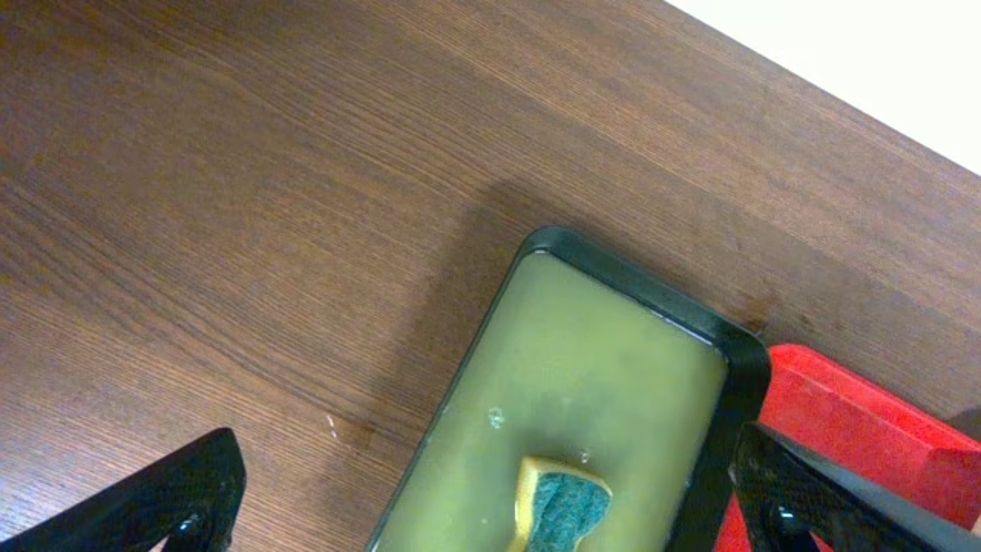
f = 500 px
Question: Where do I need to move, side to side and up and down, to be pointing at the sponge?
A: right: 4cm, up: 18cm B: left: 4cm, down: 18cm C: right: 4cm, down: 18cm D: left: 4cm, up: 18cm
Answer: C

